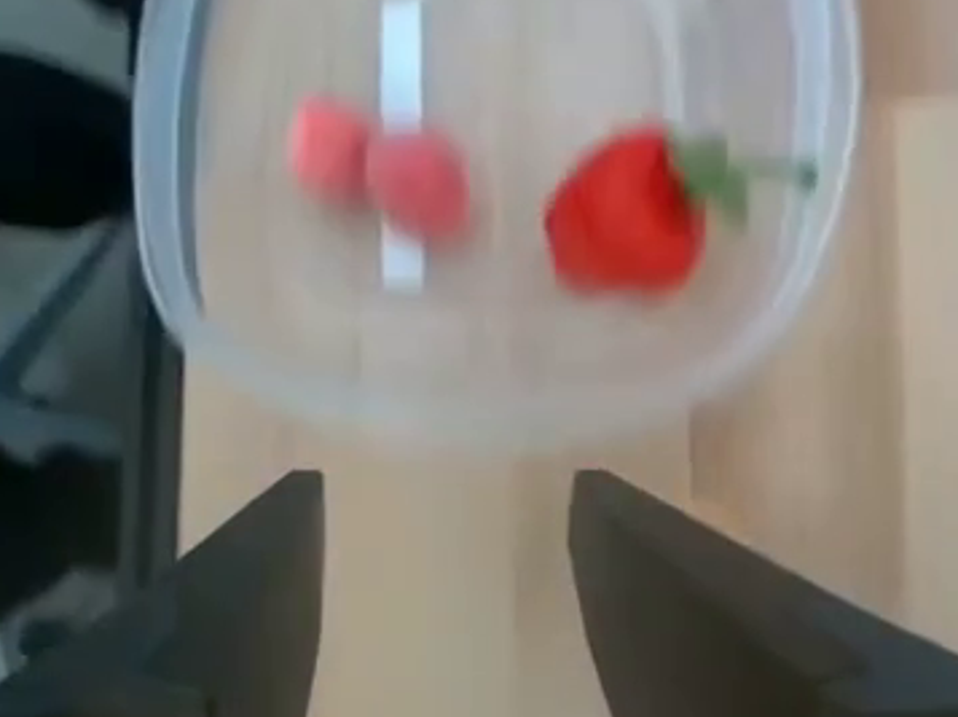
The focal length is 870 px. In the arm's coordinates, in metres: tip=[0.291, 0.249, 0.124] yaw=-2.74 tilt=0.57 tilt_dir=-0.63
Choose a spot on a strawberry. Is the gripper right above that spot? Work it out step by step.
Strawberry: pixel (642, 186)
Where the gripper would land: (571, 473)
Offset right in the picture ~ 0.022 m
Offset up in the picture ~ 0.068 m
Picture right, in the arm's axes = (cos(yaw), sin(yaw)) = (cos(-2.74), sin(-2.74)) = (-0.920, -0.391)
Picture up, in the arm's axes = (-sin(yaw), cos(yaw)) = (0.391, -0.920)
Move = offset right * picture right + offset up * picture up = 0.022 * (-0.920, -0.391) + 0.068 * (0.391, -0.920) = (0.006, -0.071) m
Target = tip + move = (0.291, 0.249) + (0.006, -0.071) = (0.297, 0.178) m
Distance to move = sqrt(0.006**2 + (-0.071)**2) = 0.071 m
Lined up (within 0.02 m)? 0.071 >= 0.02, so no
